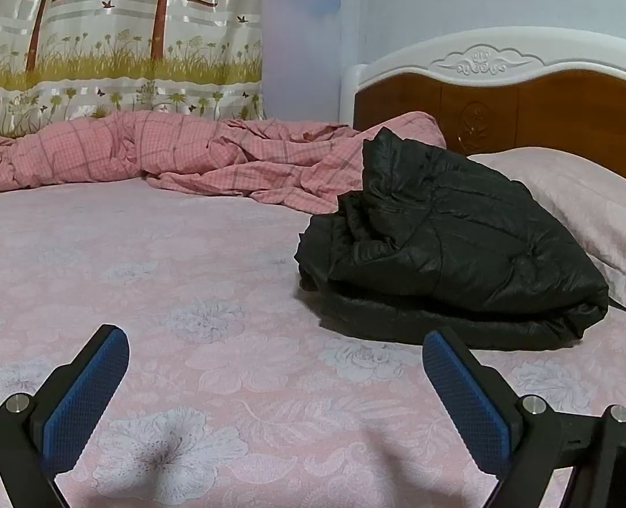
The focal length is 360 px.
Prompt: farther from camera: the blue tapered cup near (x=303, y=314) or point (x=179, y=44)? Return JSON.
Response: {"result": null}

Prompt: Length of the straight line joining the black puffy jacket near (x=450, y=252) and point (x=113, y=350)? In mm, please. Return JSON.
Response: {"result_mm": 251}

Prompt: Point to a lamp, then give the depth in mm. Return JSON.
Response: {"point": null, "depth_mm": null}

